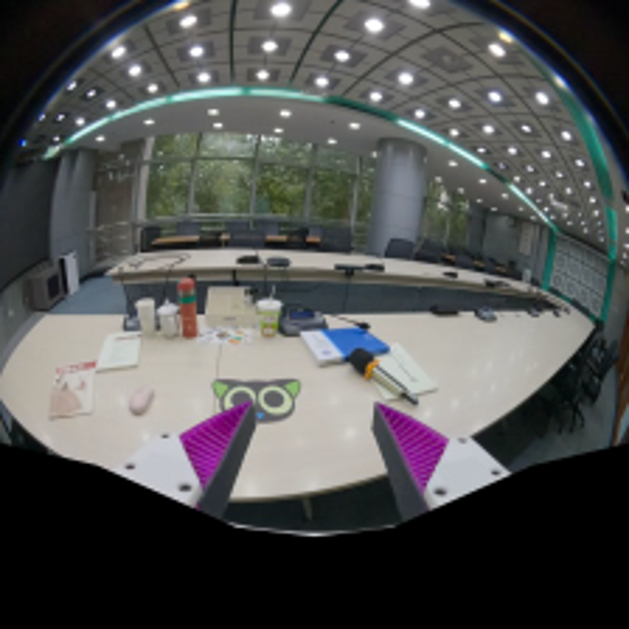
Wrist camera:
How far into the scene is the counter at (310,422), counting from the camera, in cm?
I'd say 57 centimetres.

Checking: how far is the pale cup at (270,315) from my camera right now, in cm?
That's 89 centimetres.

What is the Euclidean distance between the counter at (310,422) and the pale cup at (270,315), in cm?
They're about 44 centimetres apart.

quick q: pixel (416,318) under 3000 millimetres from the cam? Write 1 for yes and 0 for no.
1

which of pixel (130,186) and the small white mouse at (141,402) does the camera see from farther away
Pixel (130,186) is further away.

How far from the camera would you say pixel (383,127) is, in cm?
The camera is 317 centimetres from pixel (383,127).

